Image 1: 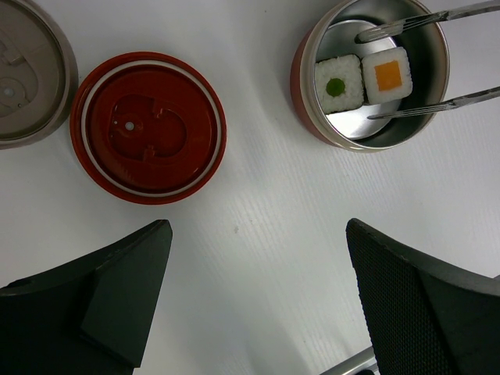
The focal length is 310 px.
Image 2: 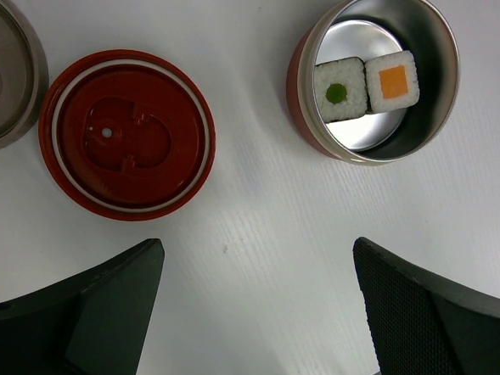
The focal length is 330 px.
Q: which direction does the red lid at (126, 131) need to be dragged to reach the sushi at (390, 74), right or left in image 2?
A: right
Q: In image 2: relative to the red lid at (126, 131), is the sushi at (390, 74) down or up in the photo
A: up
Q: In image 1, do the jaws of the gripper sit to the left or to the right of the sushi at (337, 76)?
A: left
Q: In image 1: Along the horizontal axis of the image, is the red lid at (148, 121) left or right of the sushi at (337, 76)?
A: left
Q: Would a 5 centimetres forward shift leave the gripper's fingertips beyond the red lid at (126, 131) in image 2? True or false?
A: false
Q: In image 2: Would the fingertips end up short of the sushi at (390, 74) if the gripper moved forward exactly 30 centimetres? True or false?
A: false
